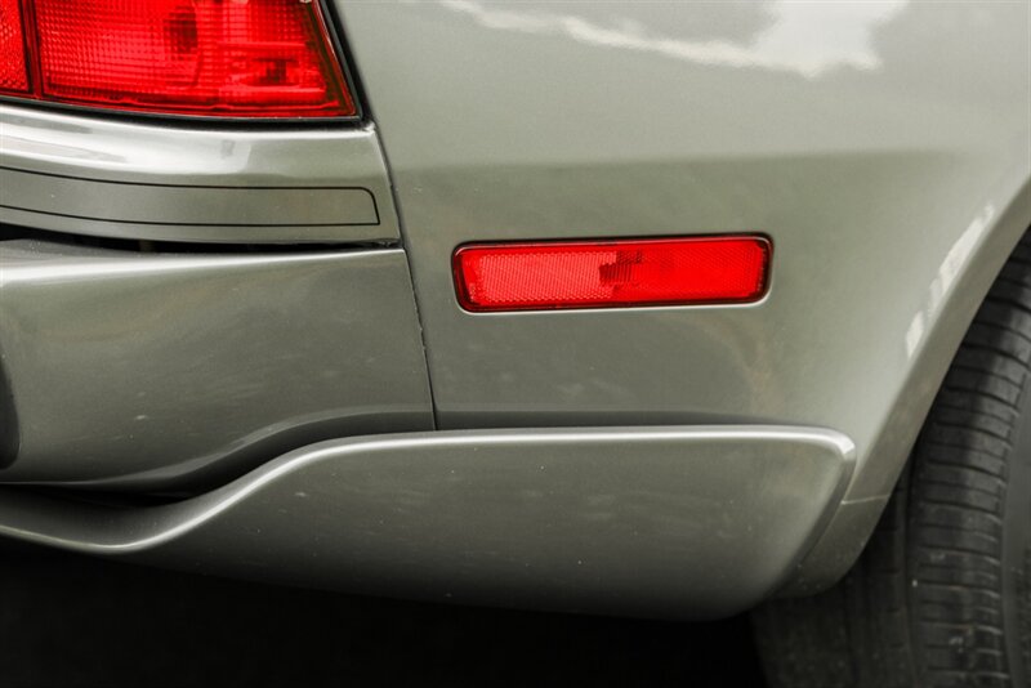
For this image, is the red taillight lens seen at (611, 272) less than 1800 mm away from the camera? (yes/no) yes
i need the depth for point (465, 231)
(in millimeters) roughly 944 mm
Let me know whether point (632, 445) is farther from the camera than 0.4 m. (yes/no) yes
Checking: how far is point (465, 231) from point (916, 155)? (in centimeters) roughly 22.1 cm
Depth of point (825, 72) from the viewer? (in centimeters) roughly 93.4 cm
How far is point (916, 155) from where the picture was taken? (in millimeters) roughly 952 mm
